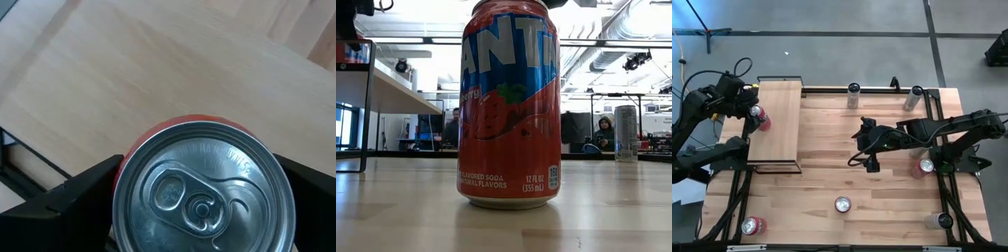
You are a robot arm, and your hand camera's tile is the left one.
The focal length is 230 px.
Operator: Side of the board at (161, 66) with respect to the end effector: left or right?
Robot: Left
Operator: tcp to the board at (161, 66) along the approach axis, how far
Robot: Around 11.7cm
